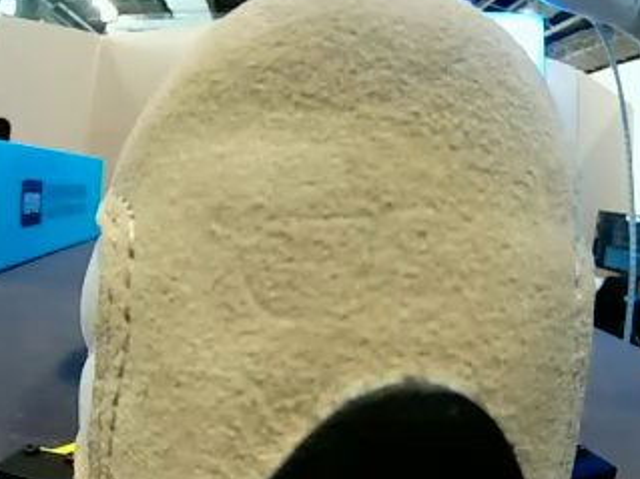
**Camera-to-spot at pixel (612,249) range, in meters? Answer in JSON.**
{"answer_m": 2.15}

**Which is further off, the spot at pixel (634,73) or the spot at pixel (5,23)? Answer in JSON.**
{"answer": "spot at pixel (634,73)"}

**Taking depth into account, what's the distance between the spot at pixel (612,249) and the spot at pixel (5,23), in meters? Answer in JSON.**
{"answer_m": 3.89}

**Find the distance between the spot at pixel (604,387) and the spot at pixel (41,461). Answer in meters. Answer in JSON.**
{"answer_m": 0.30}

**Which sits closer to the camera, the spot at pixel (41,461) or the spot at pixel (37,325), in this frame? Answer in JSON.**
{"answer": "spot at pixel (41,461)"}

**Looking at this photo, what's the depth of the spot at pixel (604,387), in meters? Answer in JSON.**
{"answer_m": 0.23}

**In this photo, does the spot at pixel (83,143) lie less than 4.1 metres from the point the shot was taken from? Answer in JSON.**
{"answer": true}

